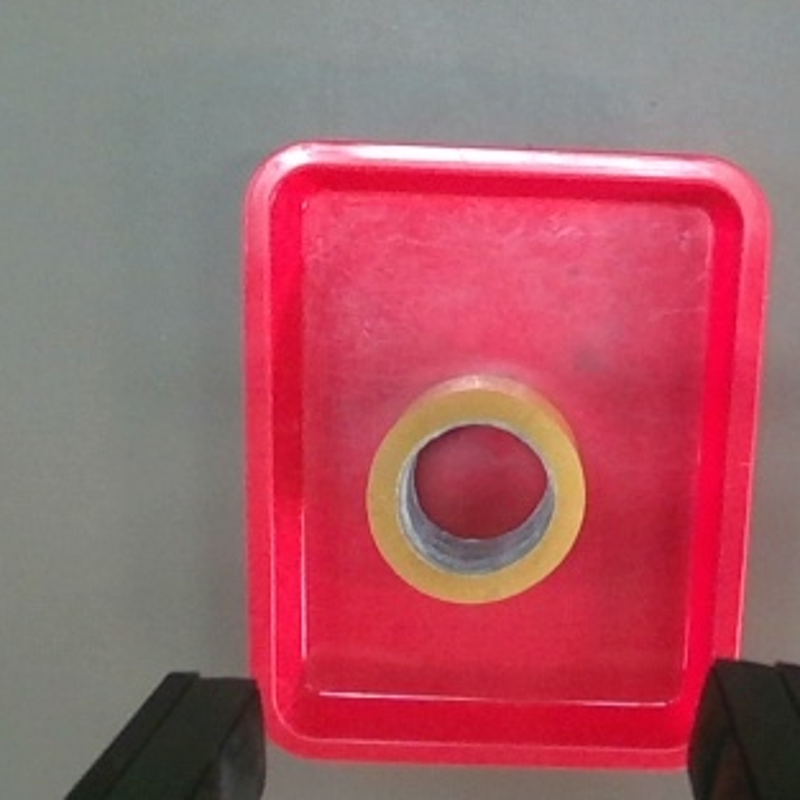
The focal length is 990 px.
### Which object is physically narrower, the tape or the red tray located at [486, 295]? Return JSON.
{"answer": "tape"}

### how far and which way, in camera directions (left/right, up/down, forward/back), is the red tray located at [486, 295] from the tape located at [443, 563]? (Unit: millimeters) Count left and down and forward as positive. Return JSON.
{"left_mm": -21, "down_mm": -140, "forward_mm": 19}

